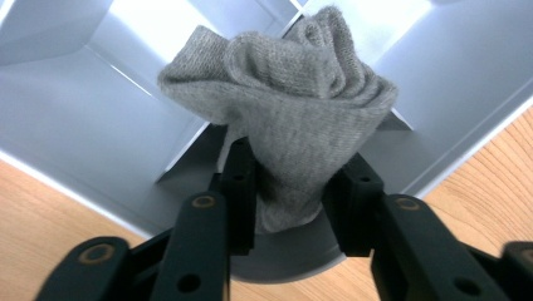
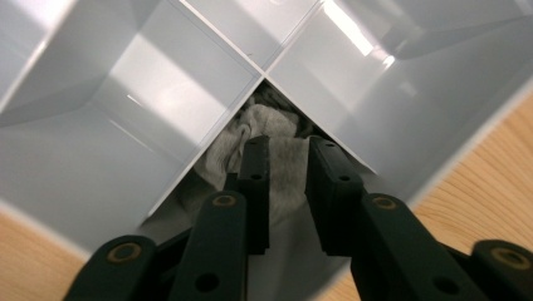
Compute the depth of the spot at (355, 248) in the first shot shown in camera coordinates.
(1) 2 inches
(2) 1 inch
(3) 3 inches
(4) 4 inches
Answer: (3)
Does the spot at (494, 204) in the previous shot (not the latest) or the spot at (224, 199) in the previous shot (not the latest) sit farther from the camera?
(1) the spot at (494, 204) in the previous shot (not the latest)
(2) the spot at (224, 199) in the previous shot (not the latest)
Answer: (1)
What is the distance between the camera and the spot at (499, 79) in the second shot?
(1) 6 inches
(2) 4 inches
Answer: (2)
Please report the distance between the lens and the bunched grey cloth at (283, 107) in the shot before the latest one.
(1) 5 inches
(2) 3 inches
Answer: (2)
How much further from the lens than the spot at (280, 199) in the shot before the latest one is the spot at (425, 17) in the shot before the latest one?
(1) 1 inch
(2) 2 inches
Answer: (2)
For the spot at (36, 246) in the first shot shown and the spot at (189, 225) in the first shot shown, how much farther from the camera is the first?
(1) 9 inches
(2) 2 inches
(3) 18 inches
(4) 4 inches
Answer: (4)
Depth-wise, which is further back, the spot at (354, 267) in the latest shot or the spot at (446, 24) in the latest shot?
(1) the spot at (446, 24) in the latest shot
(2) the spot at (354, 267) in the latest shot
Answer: (1)
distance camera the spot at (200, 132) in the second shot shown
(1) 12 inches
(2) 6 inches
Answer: (2)
